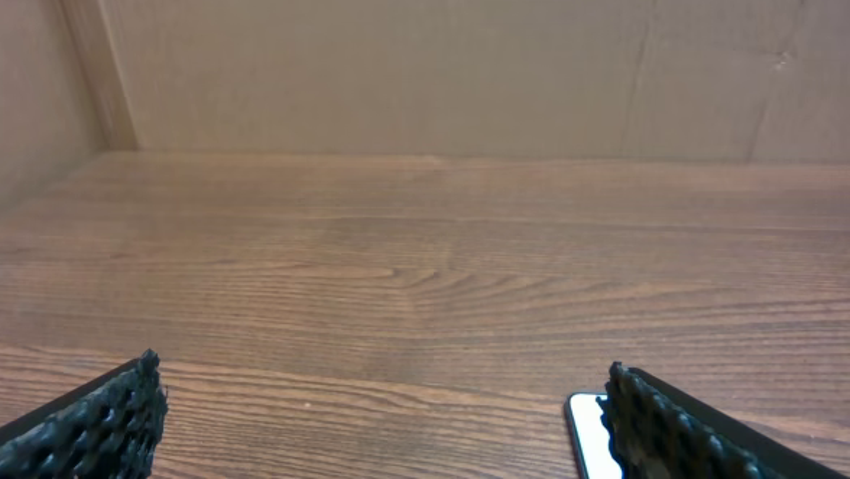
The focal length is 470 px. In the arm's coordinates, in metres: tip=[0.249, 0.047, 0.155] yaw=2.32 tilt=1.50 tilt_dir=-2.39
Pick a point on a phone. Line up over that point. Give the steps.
Phone: pixel (594, 449)
Where the gripper would land: below the image
Offset right in the image ≈ 0.108 m
Offset up in the image ≈ 0.091 m
Image right, in the arm's axes = (cos(yaw), sin(yaw)) = (cos(2.32), sin(2.32)) = (-0.681, 0.732)
Image up, in the arm's axes = (-sin(yaw), cos(yaw)) = (-0.732, -0.681)
Move = offset right × image right + offset up × image up = 0.108 × (-0.681, 0.732) + 0.091 × (-0.732, -0.681) = (-0.140, 0.017) m
Target = tip + move = (0.249, 0.047) + (-0.140, 0.017) = (0.109, 0.064) m
Length of the move = √((-0.140)² + 0.017²) = 0.141 m
Lined up already (within 0.02 m)? 0.141 ≥ 0.02, so no
